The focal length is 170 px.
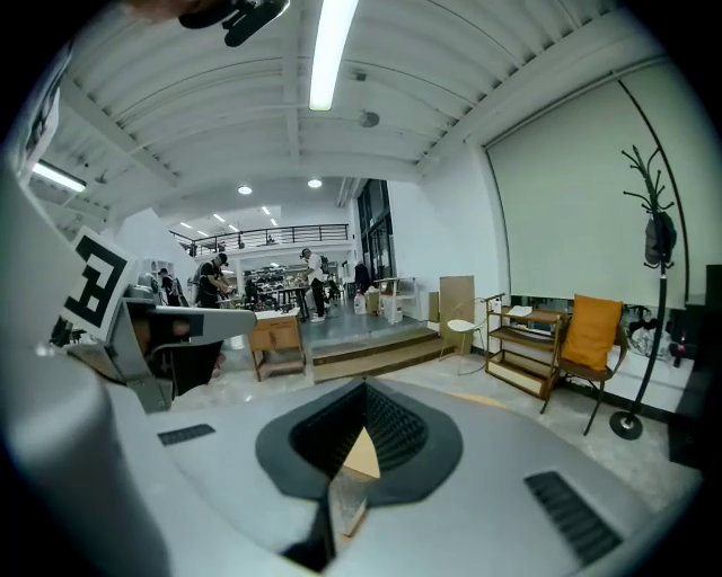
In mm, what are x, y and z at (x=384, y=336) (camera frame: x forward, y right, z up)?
(2429, 302, -653)

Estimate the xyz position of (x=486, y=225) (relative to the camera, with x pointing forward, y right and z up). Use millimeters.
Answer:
(1578, 1365, 730)

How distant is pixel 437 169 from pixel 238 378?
3.987 m

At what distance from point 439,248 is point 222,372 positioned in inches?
142.09

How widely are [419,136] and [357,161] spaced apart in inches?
37.12

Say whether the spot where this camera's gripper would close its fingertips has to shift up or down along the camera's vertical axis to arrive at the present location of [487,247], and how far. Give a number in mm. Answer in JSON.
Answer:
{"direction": "up", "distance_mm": 546}

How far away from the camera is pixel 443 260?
233.7 cm

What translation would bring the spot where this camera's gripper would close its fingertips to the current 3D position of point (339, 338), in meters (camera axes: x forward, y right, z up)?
(2.212, -0.333, -0.604)

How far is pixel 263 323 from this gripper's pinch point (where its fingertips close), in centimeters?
195.6

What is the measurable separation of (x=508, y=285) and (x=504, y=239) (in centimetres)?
51.8

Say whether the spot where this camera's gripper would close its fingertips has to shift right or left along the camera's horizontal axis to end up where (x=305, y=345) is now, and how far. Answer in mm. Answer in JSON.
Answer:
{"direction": "left", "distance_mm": 788}

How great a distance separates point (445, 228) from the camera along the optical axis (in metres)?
2.221

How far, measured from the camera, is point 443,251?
7.615 feet

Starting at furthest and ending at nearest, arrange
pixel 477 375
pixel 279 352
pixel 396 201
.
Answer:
pixel 396 201, pixel 279 352, pixel 477 375

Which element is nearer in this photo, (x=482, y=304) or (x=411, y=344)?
(x=482, y=304)

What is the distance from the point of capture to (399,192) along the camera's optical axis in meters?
3.224

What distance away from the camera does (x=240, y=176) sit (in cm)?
173.9

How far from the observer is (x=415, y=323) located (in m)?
2.655

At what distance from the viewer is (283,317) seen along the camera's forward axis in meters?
1.754

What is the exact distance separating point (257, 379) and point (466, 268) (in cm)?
289.7

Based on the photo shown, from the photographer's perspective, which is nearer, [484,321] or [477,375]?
[477,375]

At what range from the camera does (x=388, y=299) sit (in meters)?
2.944

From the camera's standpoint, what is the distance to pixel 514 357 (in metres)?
1.349

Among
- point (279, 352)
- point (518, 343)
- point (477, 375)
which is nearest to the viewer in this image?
point (518, 343)

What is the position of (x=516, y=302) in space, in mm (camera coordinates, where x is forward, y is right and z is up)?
(1619, 1807, -129)

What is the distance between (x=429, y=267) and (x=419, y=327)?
993 mm

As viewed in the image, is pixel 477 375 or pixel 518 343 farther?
pixel 477 375
